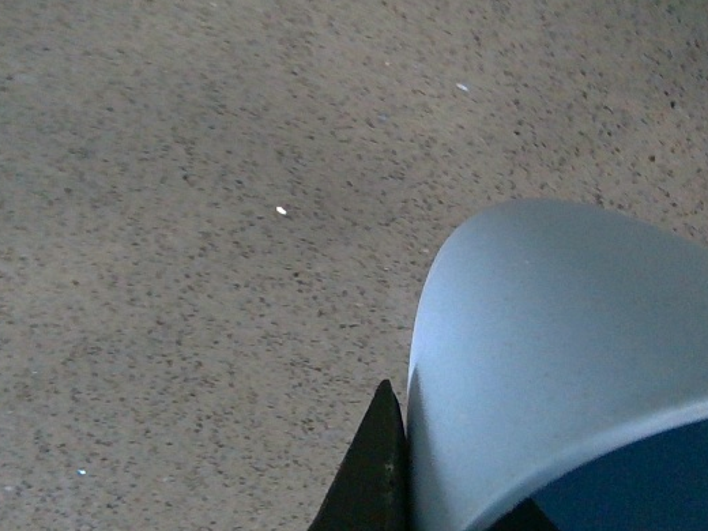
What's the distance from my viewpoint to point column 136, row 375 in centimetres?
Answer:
26.1
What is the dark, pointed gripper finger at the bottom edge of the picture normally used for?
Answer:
It is normally used for grasping and holding objects.
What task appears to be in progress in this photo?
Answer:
A gripper appears to be handling or approaching a smooth, pale blue-grey object above a speckled surface.
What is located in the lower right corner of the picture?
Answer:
A smooth, curved, pale blue-grey object resembling a cup
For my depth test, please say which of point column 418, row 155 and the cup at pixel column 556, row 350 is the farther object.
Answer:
point column 418, row 155
